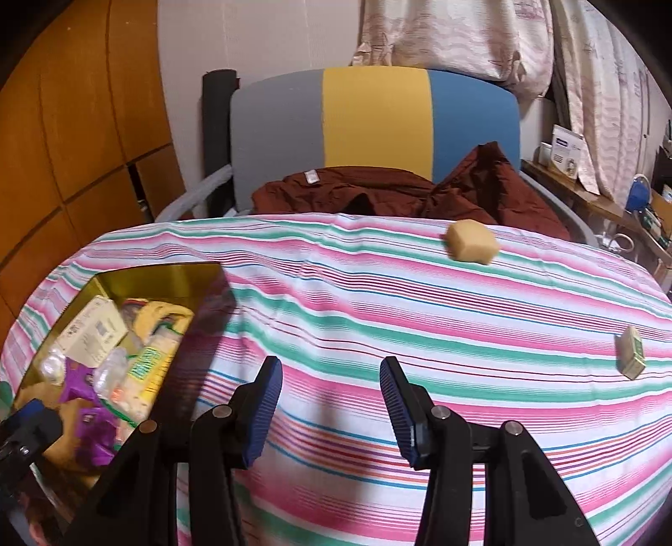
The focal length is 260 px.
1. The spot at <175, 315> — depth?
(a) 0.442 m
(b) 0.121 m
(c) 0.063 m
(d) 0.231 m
(d) 0.231 m
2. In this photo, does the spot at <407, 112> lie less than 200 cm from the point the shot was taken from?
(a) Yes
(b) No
(a) Yes
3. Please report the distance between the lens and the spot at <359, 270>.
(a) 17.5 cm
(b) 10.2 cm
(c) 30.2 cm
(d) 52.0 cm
(c) 30.2 cm
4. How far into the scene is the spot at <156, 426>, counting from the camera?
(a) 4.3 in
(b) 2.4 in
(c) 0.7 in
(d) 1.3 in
(b) 2.4 in
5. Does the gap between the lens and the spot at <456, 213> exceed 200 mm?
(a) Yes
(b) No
(a) Yes
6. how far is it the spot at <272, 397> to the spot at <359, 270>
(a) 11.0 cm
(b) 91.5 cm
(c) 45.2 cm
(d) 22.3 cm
(d) 22.3 cm
